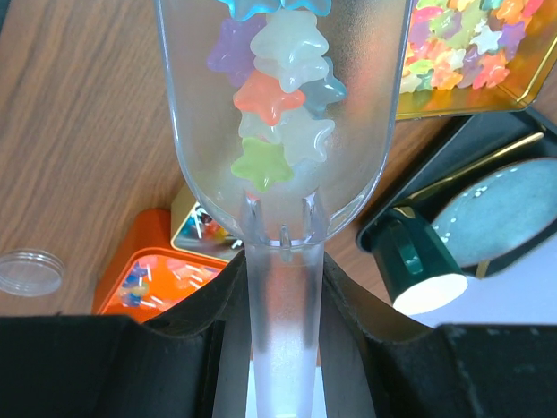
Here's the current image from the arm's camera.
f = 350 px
Q: Checking: how far is pixel x=134, y=34 from my camera right now?
A: About 25.0 cm from the camera.
Q: Checking: how far is pixel x=326, y=316 from my camera right now?
A: About 9.9 cm from the camera.
Q: Checking: how far is the scoop @ x=281, y=217 from my camera right now?
A: About 10.5 cm from the camera.
Q: Checking: how far is pixel x=430, y=38 from my camera right now?
A: About 28.1 cm from the camera.
Q: Checking: how far is pixel x=434, y=55 from my camera right now?
A: About 29.3 cm from the camera.
Q: Checking: how far is pixel x=535, y=71 from my camera right now?
A: About 28.2 cm from the camera.
Q: How far are pixel x=62, y=302 and the scoop @ x=281, y=217 from each other?
A: Looks like 45.5 cm.
Q: Tell me by how much pixel x=62, y=302 is farther from the camera than pixel x=273, y=8.
A: By about 36.5 cm.
